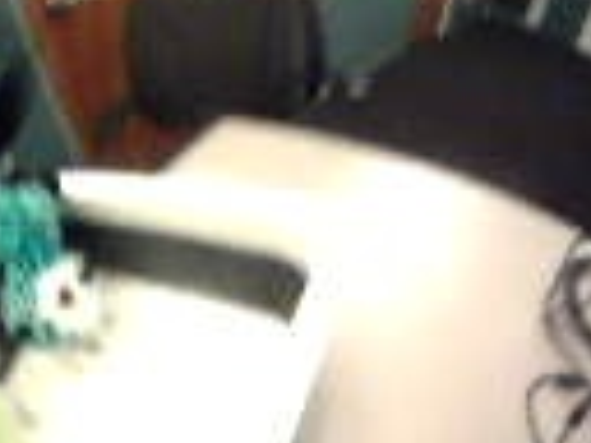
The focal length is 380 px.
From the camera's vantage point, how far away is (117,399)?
200 millimetres

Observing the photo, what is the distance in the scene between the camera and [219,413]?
19.4 cm

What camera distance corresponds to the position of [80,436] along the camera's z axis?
0.182 meters

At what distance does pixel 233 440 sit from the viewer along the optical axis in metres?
0.181

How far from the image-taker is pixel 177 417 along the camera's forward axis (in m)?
0.192
